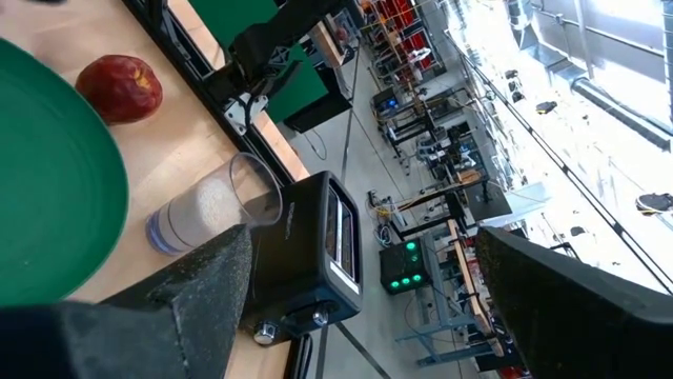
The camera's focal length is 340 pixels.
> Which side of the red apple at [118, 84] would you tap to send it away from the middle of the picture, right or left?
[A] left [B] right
B
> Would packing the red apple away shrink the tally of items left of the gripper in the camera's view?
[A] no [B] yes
B
